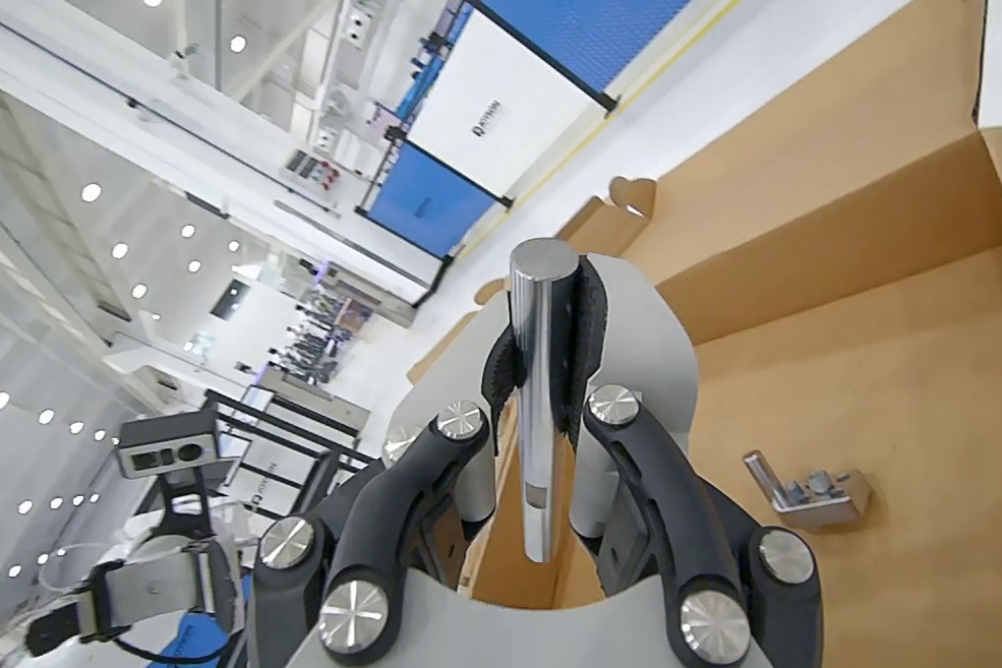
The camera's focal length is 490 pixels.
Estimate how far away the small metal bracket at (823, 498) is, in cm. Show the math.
Real size ≈ 4.8 cm
Endpoints: (758, 485), (866, 507)
Size in pixels = √((866 − 758)² + (507 − 485)²) = 110 px
Distance = focal length × real size ÷ size in pixels = 490 × 4.8 ÷ 110 = 21.4 cm
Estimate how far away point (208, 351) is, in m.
5.225
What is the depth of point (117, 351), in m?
4.964
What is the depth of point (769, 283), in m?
0.293
